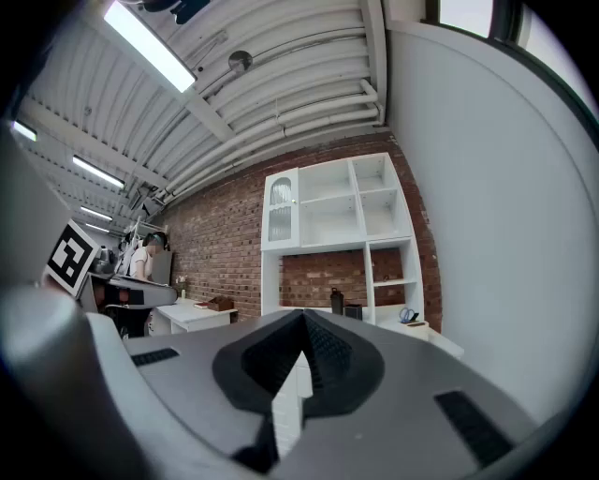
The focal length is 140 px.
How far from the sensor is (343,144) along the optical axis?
4.439 ft

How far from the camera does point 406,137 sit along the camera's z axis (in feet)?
3.133

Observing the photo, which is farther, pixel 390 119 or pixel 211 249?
pixel 211 249

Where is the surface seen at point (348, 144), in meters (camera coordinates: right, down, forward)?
(0.505, -1.046, 1.335)

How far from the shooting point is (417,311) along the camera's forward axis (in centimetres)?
60.1

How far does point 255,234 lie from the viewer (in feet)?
4.684

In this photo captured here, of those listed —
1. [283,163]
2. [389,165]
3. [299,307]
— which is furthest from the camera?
[283,163]

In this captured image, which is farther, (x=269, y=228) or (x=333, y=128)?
(x=333, y=128)

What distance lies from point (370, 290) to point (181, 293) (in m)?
2.355

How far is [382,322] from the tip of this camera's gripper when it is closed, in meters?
0.887

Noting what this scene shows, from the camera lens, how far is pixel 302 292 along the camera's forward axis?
1133 millimetres

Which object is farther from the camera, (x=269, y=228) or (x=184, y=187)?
(x=184, y=187)

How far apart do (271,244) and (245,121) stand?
1.687m

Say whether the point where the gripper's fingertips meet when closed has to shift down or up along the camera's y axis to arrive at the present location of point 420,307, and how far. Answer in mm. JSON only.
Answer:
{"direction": "down", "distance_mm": 307}

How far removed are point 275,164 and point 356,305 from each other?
1.687m

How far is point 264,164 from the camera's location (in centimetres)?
166.5

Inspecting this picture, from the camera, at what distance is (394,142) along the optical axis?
1174mm

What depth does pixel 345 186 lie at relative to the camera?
3.716 feet

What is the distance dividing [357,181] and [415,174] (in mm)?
556

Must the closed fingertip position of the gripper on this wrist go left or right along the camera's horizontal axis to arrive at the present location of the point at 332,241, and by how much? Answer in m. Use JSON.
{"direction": "right", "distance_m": 0.191}

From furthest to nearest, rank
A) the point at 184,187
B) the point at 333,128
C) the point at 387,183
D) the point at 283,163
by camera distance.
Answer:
the point at 184,187 > the point at 283,163 > the point at 333,128 > the point at 387,183

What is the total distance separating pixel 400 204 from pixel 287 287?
1.059m

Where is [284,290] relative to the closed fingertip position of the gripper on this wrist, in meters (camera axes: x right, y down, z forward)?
(-0.152, 0.378, 1.084)

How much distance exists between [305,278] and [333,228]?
47.3cm

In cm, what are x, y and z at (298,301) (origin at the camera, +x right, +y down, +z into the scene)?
(-3.5, 50.7, 112.7)

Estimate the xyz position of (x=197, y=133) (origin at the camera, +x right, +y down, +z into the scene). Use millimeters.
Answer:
(-1490, -1515, 1442)

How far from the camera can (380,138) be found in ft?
4.056
